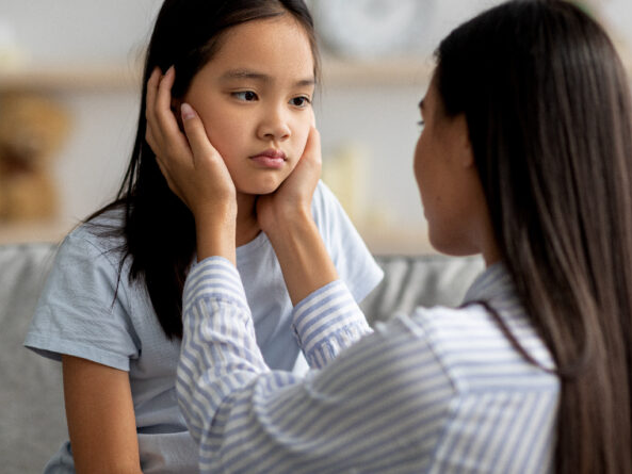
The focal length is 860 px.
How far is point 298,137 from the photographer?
3.82 ft

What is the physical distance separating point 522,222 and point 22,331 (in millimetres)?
1030

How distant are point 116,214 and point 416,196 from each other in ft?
7.34

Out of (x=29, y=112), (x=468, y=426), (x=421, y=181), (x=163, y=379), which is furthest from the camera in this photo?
(x=29, y=112)

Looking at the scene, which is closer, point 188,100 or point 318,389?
point 318,389

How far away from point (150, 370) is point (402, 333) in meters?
0.46

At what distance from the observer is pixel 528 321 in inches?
33.0

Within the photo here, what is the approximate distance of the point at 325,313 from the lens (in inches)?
43.4

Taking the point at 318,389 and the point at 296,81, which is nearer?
the point at 318,389

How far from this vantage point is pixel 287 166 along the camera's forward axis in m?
1.18

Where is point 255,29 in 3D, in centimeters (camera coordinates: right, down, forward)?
(-8, -27, 110)

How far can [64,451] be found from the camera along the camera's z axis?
1.19m

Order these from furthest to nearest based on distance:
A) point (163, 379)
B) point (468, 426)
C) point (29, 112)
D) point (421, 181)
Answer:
point (29, 112)
point (163, 379)
point (421, 181)
point (468, 426)

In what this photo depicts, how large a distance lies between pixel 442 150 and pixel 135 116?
2567 millimetres

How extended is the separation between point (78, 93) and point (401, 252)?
4.64 feet

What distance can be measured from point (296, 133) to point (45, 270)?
0.68 m

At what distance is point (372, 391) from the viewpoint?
0.81 metres

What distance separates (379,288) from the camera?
164cm

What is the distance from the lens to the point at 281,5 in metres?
1.14

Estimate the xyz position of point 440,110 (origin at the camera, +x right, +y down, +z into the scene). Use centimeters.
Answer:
(14, -14, 94)

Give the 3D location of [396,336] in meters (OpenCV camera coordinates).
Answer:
(0.08, 0.09, 0.81)

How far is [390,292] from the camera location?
1.63 m

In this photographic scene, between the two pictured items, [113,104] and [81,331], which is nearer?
[81,331]
